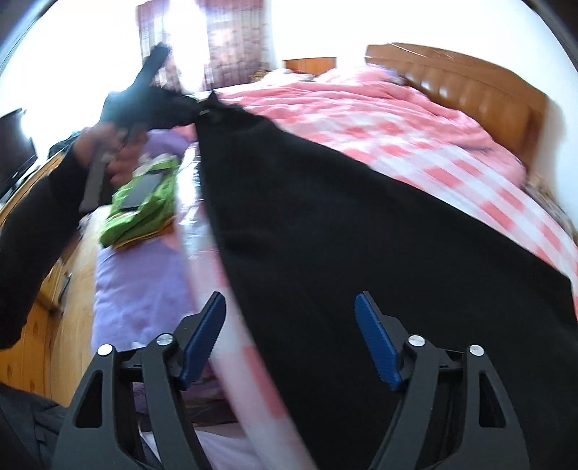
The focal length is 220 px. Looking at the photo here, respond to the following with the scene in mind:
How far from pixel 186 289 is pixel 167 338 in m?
0.235

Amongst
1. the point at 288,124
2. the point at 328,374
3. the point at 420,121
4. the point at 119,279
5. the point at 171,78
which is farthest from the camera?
the point at 171,78

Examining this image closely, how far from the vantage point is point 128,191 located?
1.465 ft

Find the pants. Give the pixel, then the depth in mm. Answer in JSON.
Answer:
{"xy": [343, 253], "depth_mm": 191}

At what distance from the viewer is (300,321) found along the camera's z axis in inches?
5.89

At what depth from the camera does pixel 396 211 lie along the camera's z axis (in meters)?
0.227

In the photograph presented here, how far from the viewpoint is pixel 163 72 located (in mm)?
2449

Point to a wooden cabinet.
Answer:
(47,284)

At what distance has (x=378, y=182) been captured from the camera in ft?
0.823

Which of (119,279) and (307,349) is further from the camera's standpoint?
(119,279)

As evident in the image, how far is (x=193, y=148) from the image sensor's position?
411mm

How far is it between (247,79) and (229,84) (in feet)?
1.216

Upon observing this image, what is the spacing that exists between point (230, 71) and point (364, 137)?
414.1cm

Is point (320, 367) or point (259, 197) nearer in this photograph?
point (320, 367)

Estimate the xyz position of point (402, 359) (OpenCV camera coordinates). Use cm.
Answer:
(3.9, 4.1, 6.2)

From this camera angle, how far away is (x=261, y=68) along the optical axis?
3.304 m

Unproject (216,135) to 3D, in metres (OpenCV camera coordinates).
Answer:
(-0.107, -0.151, 0.286)

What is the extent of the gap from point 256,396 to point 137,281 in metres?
0.293

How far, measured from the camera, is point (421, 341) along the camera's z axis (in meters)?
0.066
